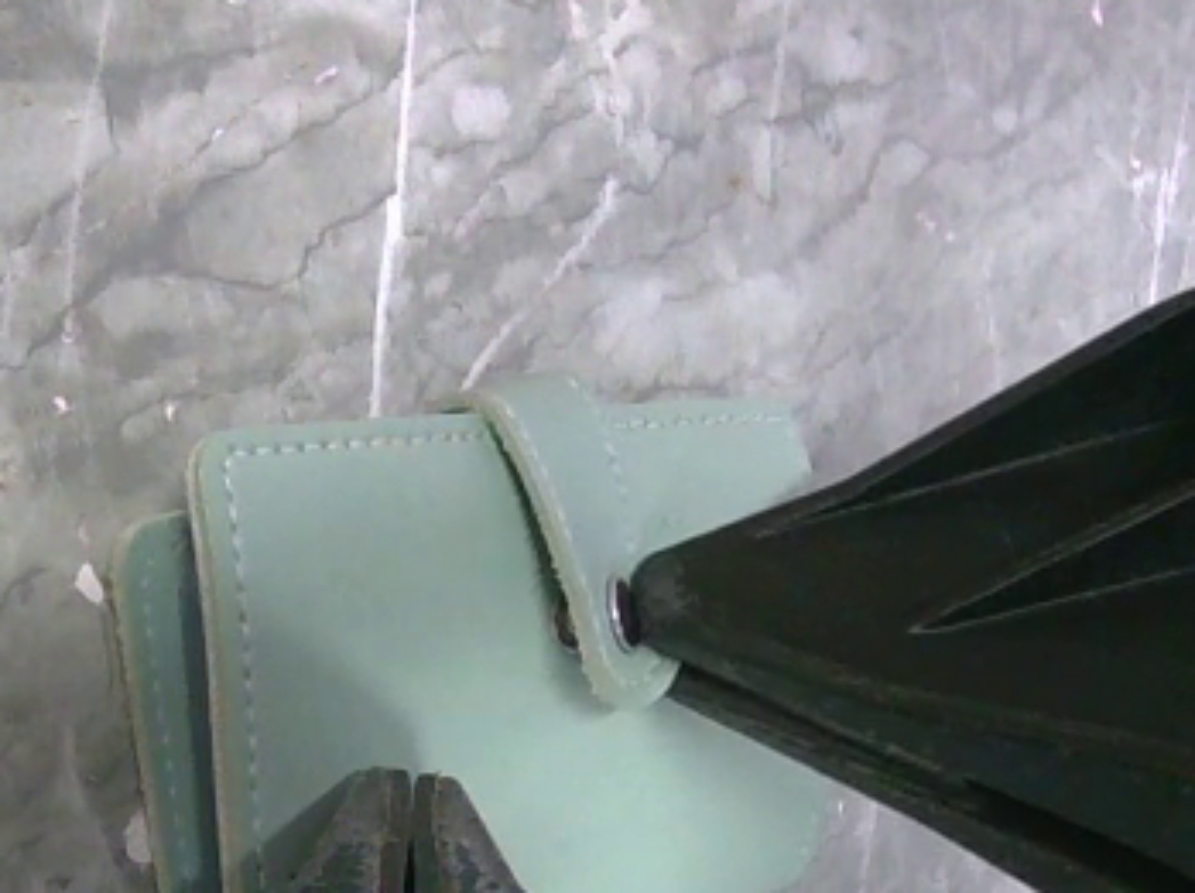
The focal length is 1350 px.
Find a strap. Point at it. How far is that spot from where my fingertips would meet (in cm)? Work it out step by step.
Where the fingertips would meet: pixel (435, 811), depth ≈ 14.9 cm
Strap: pixel (546, 425), depth ≈ 16.2 cm
Ahead = object depth − fingertip depth = 16.2 − 14.9 = 1.3 cm
Right of the fingertips ≈ 1.3 cm
Down from the fingertips ≈ -4.5 cm
Total distance = √(ahead² + right² + down²) = √(1.3² + 1.3² + (-4.5)²) = 4.9 cm
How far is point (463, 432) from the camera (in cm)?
15.6
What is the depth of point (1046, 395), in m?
0.150
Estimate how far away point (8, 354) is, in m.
0.133
